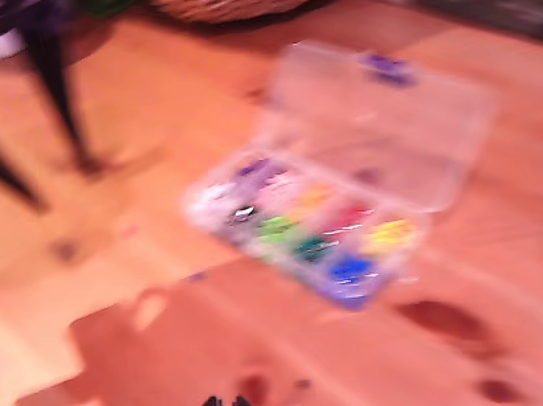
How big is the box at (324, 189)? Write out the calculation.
Real size: about 13.2 cm
Opposite edges: (281, 269), (394, 61)
Size in the image = sqrt((394 - 281)^2 + (269 - 61)^2) = 237 px
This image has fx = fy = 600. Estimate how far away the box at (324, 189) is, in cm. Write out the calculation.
Depth = focal length * real size / size in the image = 600 * 13.2 / 237 = 33.4 cm
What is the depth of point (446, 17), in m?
0.45
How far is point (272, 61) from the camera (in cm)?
46.2
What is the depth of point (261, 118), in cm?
41.3
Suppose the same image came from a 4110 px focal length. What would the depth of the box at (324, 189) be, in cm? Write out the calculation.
Depth = focal length * real size / size in the image = 4110 * 13.2 / 237 = 228.9 cm
